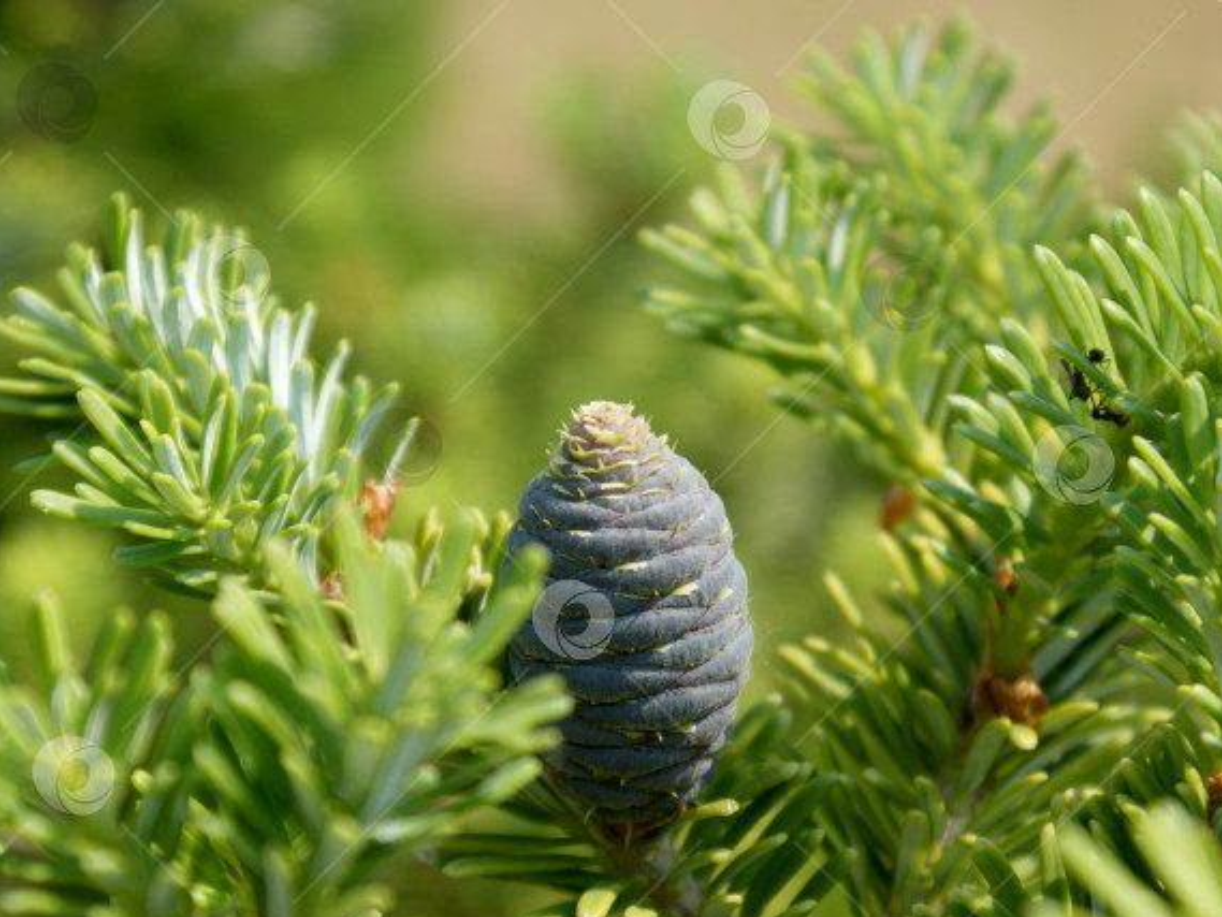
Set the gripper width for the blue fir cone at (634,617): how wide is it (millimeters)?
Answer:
The width of the blue fir cone at (634,617) is 28 millimeters.
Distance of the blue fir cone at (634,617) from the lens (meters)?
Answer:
Along the camera's viewing axis, the blue fir cone at (634,617) is 0.222 meters out.
